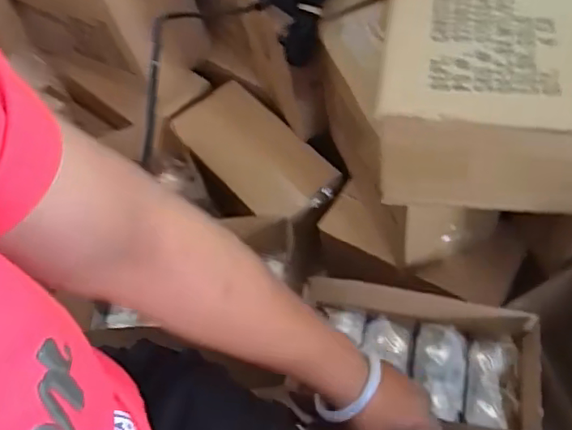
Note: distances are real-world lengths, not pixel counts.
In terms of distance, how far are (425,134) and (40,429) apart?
1.023 feet

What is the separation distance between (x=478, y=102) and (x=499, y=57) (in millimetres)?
47

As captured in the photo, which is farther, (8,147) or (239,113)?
(239,113)

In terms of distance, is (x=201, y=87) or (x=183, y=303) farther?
(x=201, y=87)

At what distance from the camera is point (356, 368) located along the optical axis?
1.437ft

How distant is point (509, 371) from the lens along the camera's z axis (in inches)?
23.50

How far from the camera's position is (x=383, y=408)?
1.524ft

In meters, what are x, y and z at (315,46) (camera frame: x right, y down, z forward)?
(0.033, -0.173, 0.609)

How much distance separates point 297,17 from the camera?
0.62 meters

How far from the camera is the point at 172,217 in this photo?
0.35m

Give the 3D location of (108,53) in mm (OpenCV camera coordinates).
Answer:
(-233, -217, 835)

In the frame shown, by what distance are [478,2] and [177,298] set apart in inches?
12.34

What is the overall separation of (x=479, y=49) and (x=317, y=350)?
0.25m

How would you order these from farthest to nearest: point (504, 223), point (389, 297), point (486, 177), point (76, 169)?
point (504, 223)
point (389, 297)
point (486, 177)
point (76, 169)

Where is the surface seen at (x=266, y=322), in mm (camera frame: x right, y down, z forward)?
(-12, 76, 410)

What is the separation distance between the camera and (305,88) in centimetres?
71.5

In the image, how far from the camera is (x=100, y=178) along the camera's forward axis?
0.32 meters

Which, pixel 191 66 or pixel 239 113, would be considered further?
pixel 191 66

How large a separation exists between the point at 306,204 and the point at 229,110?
183mm

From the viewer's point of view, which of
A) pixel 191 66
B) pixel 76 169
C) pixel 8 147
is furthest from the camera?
pixel 191 66

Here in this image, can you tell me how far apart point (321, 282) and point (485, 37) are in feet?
0.97

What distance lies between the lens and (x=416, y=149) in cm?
43.0

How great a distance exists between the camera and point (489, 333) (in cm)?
60.2
